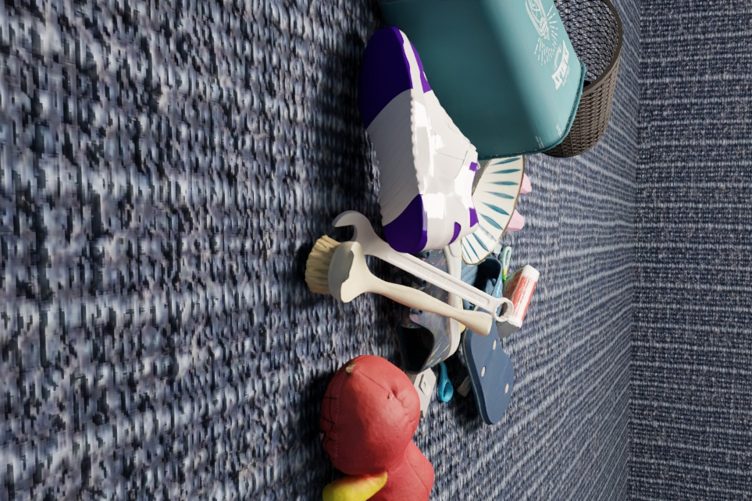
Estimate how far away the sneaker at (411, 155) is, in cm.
76.3
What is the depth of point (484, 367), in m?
1.059
